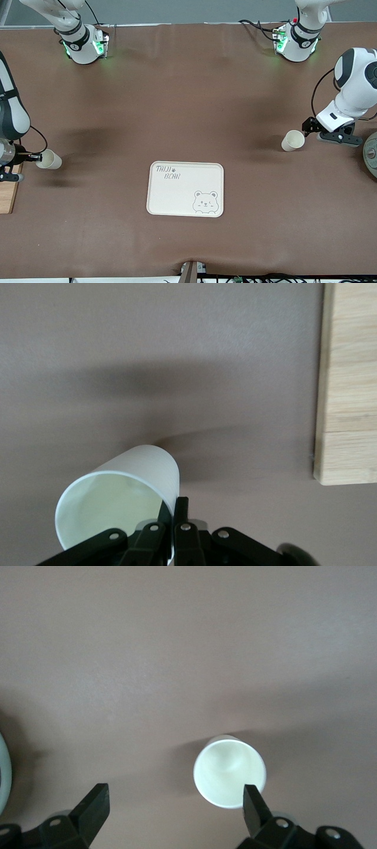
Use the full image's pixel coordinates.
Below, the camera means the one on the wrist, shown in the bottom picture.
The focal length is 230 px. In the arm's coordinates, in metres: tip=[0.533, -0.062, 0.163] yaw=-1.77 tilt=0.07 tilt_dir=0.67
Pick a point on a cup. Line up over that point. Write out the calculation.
Cup: at (229, 772)
Spot straight below the gripper: (189, 747)
Gap right in the image ≈ 0.057 m
Gap up in the image ≈ -0.035 m
Image right, in the arm's axes = (cos(yaw), sin(yaw)) = (cos(-1.77), sin(-1.77)) = (-0.198, -0.980)
Image up, in the arm's axes = (-sin(yaw), cos(yaw)) = (0.980, -0.198)
Move = gap right × image right + gap up × image up = 0.057 × (-0.198, -0.980) + (-0.035) × (0.980, -0.198) = (-0.046, -0.049) m
Target = tip + move = (0.533, -0.062) + (-0.046, -0.049) = (0.487, -0.111) m
Distance to move = √((-0.046)² + (-0.049)²) = 0.067 m
Lined up to begin with (within 0.02 m)? 0.067 ≥ 0.02, so no
